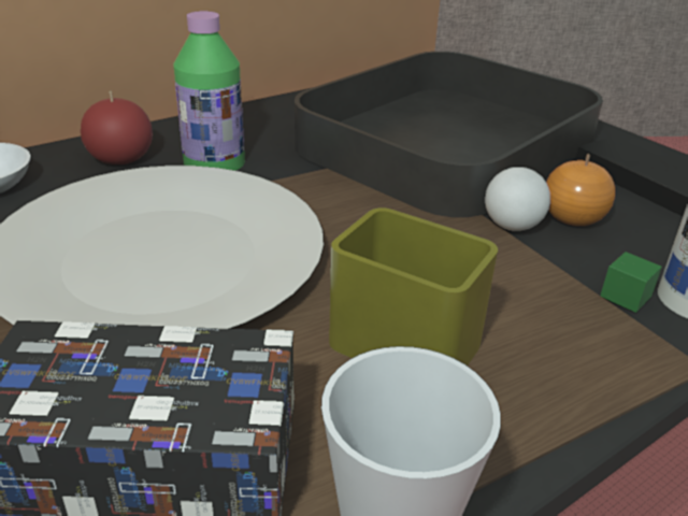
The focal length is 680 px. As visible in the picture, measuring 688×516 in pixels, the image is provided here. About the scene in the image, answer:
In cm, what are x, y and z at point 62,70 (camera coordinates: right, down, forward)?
(-31.7, -21.2, 76.9)

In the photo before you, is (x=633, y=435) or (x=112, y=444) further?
(x=633, y=435)

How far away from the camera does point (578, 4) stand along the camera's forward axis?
2.65 meters

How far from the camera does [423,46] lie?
3.521 feet

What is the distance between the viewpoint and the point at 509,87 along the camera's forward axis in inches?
34.20

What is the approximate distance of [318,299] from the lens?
1.729 feet

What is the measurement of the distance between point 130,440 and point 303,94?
1.666 ft

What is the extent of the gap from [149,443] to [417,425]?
0.14 m

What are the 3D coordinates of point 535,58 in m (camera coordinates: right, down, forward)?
(0.776, -0.807, 2.754)

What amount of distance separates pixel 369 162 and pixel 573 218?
0.657 ft

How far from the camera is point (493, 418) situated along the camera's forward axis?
1.014 feet

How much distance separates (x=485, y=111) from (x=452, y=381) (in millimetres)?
592

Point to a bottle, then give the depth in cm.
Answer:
(209, 97), 65.9 cm

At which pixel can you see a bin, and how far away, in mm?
(443, 126), 819 mm

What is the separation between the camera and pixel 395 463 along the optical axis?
37.7cm

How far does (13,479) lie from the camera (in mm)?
335

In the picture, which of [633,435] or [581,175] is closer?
[633,435]

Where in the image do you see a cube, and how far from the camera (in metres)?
[630, 282], 0.519 metres

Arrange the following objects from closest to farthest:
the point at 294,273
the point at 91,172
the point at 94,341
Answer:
the point at 94,341
the point at 294,273
the point at 91,172

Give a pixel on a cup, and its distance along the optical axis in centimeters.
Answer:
(407, 432), 36.7 centimeters

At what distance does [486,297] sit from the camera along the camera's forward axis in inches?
17.82
